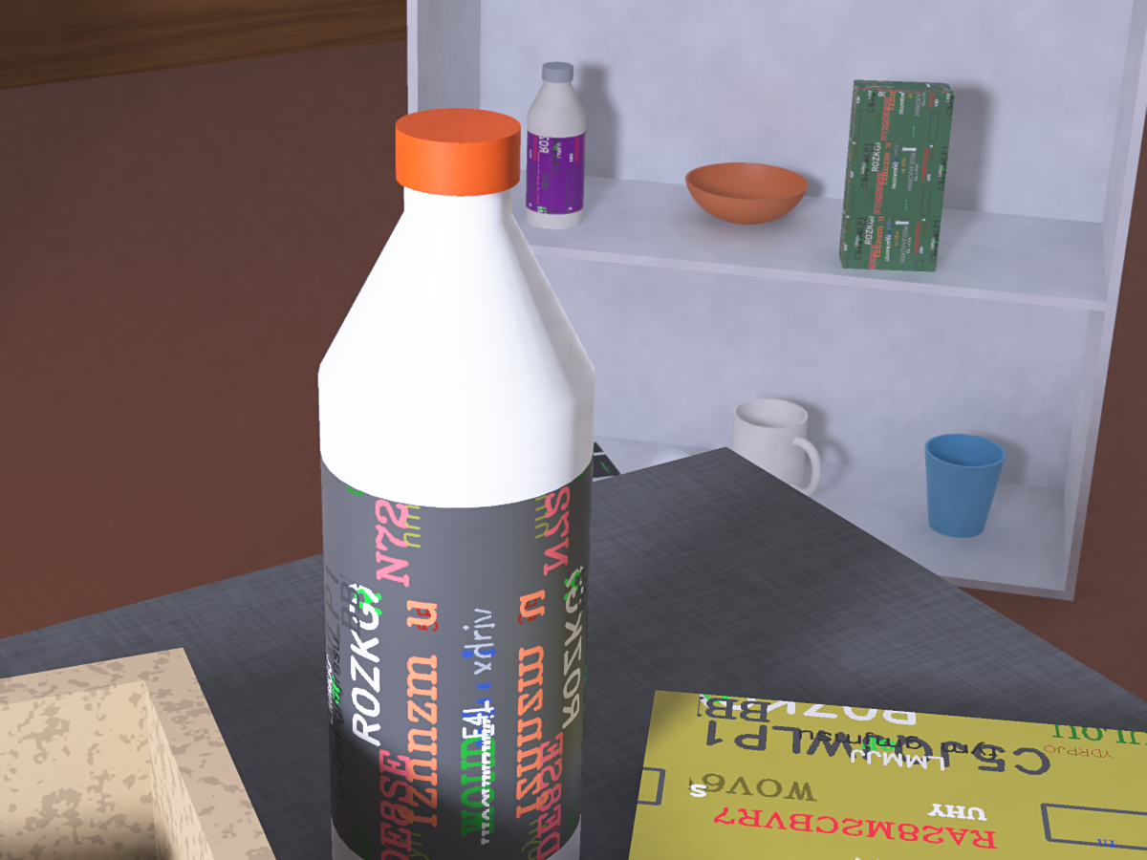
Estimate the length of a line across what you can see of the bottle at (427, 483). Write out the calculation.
Real span ≈ 6.8 cm
Opposite edges: (321, 483), (592, 483)
Span in the image = 592 - 321 = 271 px
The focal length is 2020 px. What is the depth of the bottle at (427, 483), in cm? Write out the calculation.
Distance = focal length · real span / span in the image = 2020 · 6.8 / 271 = 50.7 cm
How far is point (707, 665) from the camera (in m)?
0.665
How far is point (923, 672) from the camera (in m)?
0.665
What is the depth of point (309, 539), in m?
2.032
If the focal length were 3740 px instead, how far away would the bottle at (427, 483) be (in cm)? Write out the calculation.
Distance = focal length · real span / span in the image = 3740 · 6.8 / 271 = 93.8 cm
